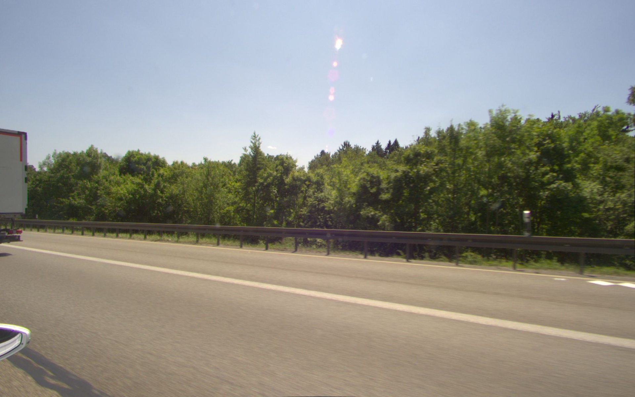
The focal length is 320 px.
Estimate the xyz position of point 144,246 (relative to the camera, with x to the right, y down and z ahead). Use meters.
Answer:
(-6.70, 1.56, 12.51)

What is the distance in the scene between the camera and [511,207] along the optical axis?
17510 mm

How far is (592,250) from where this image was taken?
22.9ft

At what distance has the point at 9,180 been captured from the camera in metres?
10.2

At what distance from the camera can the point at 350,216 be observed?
1596 cm

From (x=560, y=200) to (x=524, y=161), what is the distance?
8.48 feet

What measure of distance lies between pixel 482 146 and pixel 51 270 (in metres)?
15.5

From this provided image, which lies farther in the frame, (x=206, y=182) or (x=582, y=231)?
(x=206, y=182)

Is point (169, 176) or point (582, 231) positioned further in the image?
point (169, 176)

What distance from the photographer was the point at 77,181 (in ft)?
112

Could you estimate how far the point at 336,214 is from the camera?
19417 mm

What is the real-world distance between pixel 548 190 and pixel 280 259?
12955 millimetres

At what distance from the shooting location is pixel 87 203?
34395mm

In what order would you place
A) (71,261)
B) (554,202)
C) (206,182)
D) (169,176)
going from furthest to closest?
1. (169,176)
2. (206,182)
3. (554,202)
4. (71,261)

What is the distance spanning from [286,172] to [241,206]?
4473mm

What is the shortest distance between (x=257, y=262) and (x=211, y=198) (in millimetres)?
15603

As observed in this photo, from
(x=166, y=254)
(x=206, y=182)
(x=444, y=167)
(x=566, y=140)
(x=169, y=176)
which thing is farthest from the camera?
(x=169, y=176)

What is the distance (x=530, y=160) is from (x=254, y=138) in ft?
59.8

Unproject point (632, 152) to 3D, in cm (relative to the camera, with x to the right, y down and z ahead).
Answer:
(1349, -215, 1390)

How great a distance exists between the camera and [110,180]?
106ft

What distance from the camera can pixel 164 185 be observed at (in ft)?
93.3

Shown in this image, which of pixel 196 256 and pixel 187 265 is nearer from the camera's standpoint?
pixel 187 265

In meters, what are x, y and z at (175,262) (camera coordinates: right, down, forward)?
(-3.84, 1.52, 8.77)
